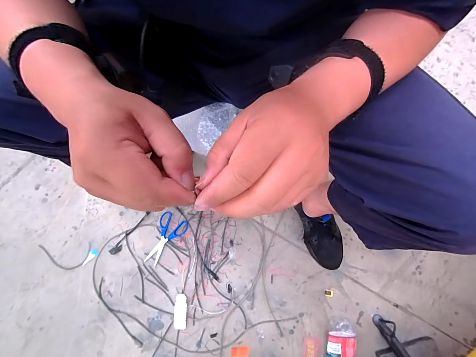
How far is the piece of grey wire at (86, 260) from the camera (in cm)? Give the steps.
Edges: (43, 251), (99, 250)
Actual span parallel to the image plane ≈ 17.1 cm
Span in pixels = √((99 - 43)² + (251 - 250)²) = 56 px
Focal length ≈ 230 px
Distance from the camera = focal length × actual span / span in pixels = 230 × 17.1 / 56 = 70.2 cm
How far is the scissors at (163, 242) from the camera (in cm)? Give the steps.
Edges: (172, 213), (143, 261)
Actual span parallel to the image plane ≈ 17.1 cm
Span in pixels = √((172 - 143)² + (261 - 213)²) = 56 px
Distance from the camera = focal length × actual span / span in pixels = 230 × 17.1 / 56 = 70.2 cm
